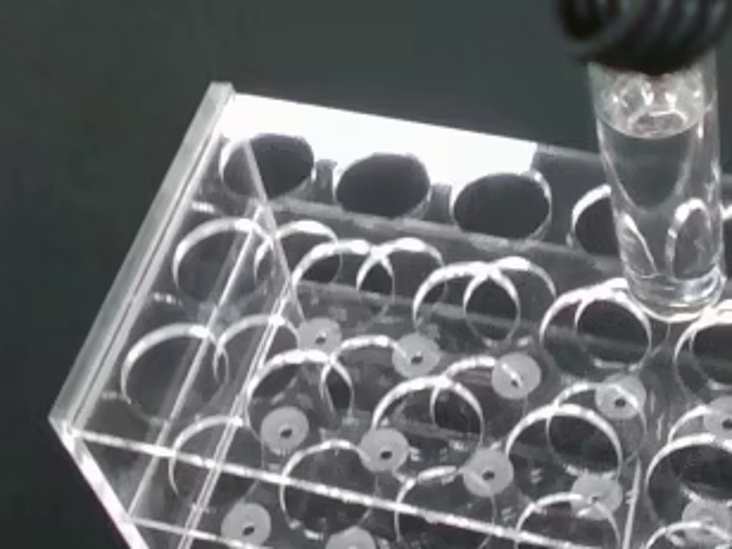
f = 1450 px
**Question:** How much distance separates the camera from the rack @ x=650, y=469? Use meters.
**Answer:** Its depth is about 0.316 m.

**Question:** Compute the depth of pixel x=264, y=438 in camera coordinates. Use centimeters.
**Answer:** I'd say 33.2 cm.

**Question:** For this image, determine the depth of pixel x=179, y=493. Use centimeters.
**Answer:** Estimated at 32.5 cm.

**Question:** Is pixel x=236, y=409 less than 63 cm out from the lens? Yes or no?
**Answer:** Yes.

